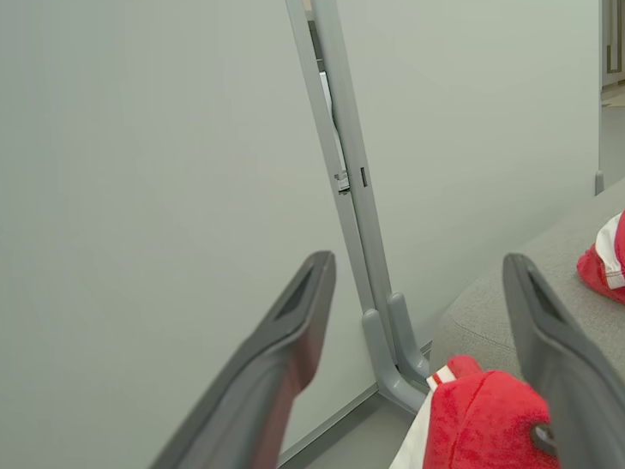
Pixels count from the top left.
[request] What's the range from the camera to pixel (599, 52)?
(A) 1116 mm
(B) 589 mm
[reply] A
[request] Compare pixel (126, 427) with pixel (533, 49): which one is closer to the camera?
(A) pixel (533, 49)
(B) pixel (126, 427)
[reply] B
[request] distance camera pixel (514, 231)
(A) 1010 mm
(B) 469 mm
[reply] A
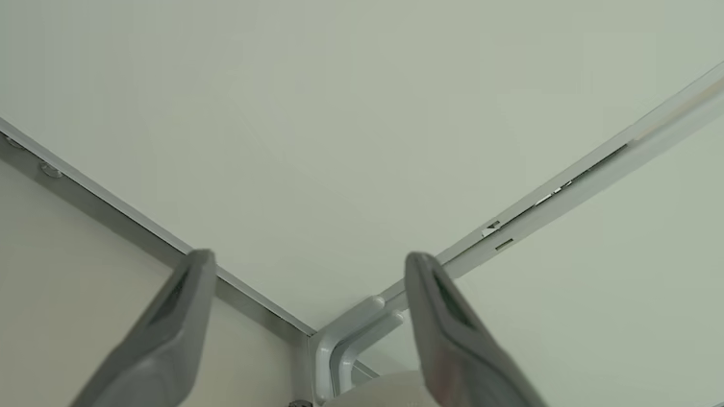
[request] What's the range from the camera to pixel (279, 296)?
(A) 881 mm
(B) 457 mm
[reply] A
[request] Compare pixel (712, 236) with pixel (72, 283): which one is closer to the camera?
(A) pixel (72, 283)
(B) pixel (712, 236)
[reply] A
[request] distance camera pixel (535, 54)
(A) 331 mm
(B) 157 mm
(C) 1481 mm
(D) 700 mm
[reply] D
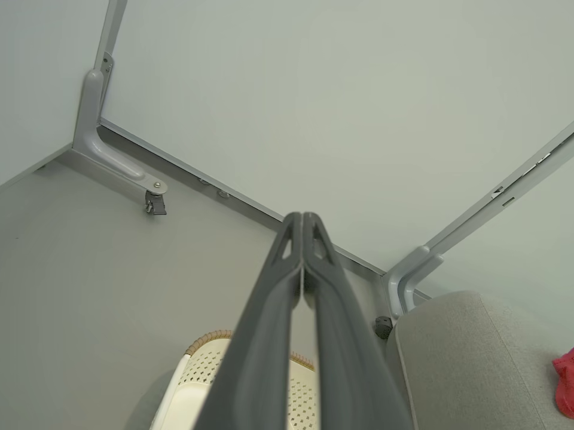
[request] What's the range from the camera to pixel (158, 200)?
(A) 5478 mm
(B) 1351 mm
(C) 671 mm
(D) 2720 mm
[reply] C
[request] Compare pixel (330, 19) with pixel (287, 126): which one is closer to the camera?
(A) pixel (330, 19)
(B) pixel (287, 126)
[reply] A
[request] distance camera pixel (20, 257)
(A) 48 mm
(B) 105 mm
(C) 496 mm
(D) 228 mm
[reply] C
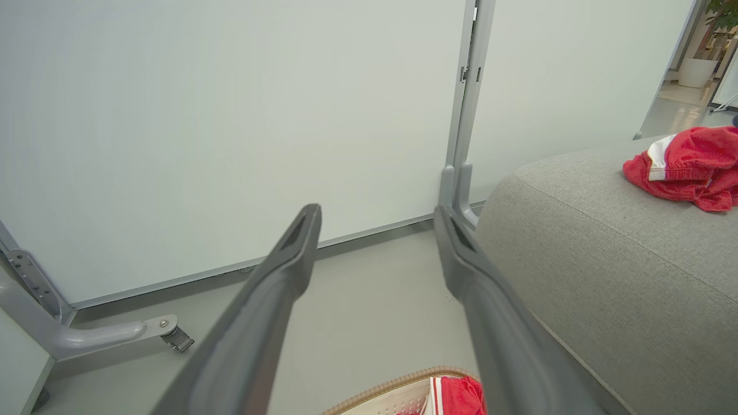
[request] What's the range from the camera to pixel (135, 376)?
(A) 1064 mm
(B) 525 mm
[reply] B
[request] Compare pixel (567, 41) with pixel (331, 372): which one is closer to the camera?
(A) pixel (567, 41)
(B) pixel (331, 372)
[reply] B
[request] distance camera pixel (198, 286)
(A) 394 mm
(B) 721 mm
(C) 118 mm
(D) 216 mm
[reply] B
